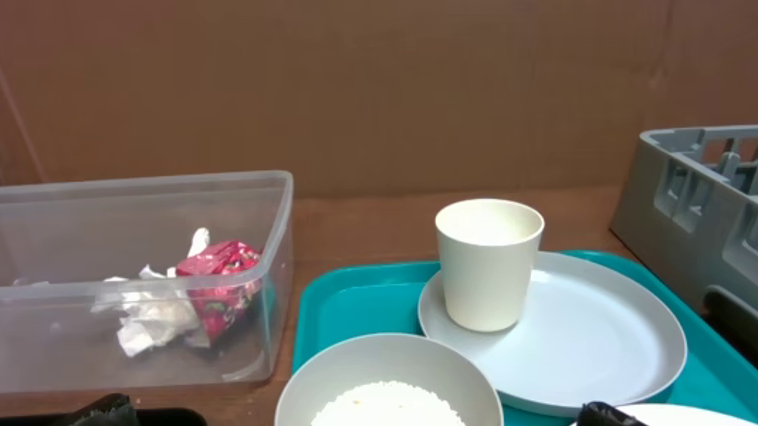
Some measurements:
Q1. fingertips—the small grey bowl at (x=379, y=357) distance, in m? Round it.
A1. roughly 0.21 m

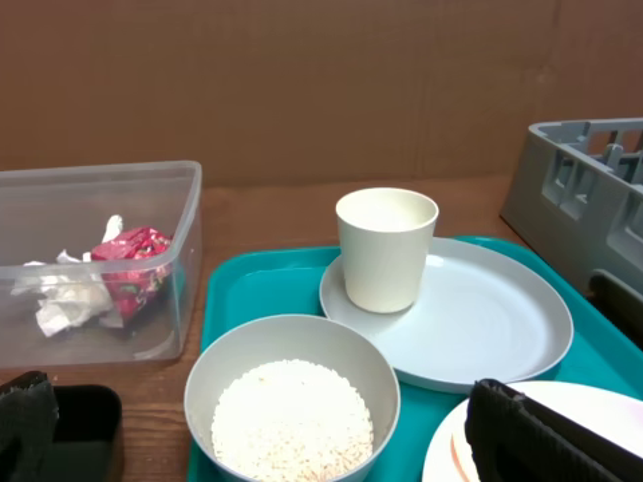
Q2. fingertips—the small grey bowl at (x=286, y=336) distance, in m? Round it.
A2. roughly 0.21 m

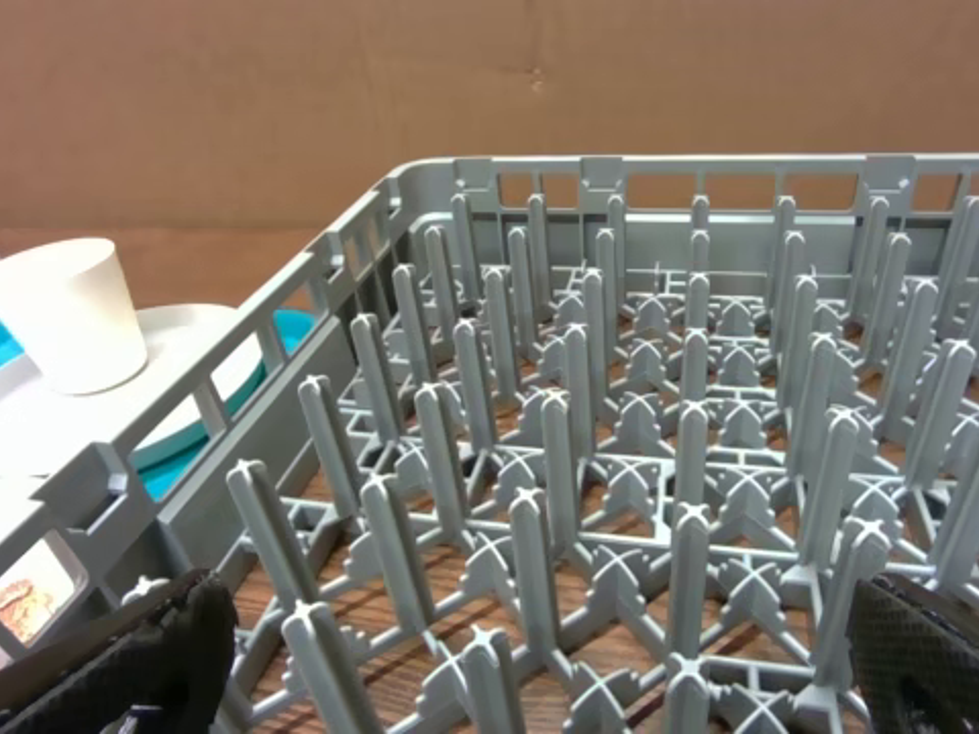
Q3. fingertips—the white cup at (x=54, y=292) distance, in m? Round it.
A3. roughly 0.42 m

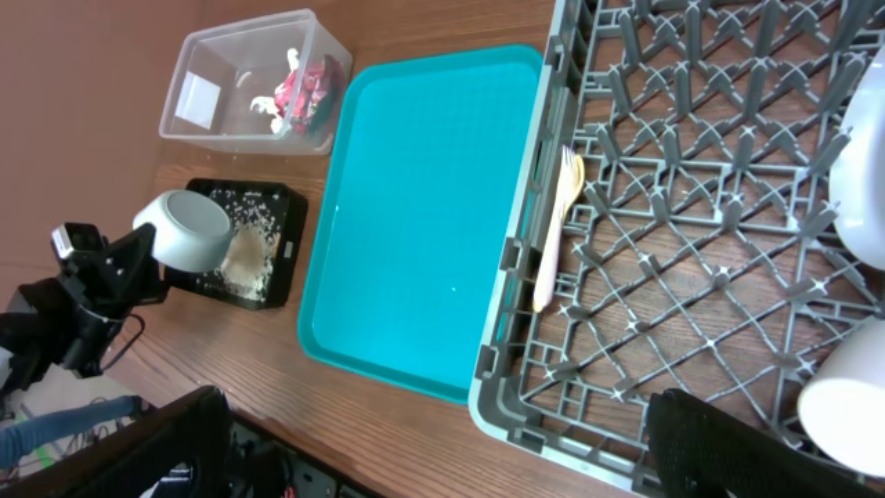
Q4. fingertips—the white cup at (x=844, y=394) distance, in m? Round it.
A4. roughly 0.28 m

